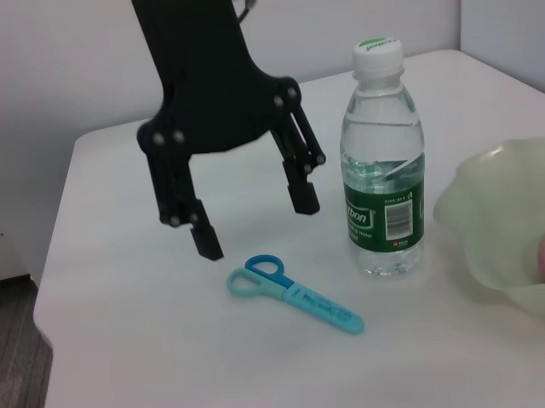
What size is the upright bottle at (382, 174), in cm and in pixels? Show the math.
Physical span: about 17.9 cm
Edge pixels: (382, 39), (382, 275)
Apparent span = 275 - 39 = 236 px
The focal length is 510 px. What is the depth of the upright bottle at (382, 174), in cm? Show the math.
Depth = focal length * physical span / apparent span = 510 * 17.9 / 236 = 38.7 cm
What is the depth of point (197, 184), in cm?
58.2
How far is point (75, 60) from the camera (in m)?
0.711
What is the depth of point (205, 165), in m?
0.619
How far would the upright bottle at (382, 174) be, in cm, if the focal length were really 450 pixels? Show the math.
Depth = focal length * physical span / apparent span = 450 * 17.9 / 236 = 34.1 cm
